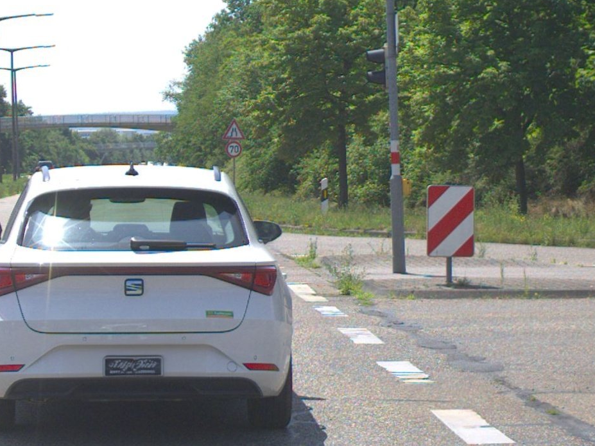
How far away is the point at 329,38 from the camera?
56.6 metres

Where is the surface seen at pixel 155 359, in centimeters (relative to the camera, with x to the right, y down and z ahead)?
(-69, 66, 1073)

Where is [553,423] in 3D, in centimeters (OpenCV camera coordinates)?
(142, 111, 1231)

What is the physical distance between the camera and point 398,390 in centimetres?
1414

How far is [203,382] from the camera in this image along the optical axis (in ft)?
34.9

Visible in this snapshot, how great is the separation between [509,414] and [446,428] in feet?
2.58

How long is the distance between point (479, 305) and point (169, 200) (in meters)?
10.9

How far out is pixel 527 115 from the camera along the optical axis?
49366mm

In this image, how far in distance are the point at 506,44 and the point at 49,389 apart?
3972cm

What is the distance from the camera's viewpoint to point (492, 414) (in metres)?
12.8

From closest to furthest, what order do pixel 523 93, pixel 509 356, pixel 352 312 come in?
pixel 509 356 < pixel 352 312 < pixel 523 93

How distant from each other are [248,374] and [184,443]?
102 cm

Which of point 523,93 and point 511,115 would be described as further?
point 511,115

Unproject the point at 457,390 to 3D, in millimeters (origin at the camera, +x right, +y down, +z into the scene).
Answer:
(1019, 1062, 14121)

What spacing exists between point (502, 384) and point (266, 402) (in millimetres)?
3953

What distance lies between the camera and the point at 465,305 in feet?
71.4

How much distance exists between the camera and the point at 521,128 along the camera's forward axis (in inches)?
1959

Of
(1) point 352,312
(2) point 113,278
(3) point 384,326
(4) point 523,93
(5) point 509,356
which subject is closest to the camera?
(2) point 113,278

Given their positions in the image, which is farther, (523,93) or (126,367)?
(523,93)

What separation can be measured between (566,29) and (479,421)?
3768cm

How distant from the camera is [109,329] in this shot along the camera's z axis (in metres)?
10.7

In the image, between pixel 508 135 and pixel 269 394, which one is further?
pixel 508 135

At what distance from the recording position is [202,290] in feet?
35.4
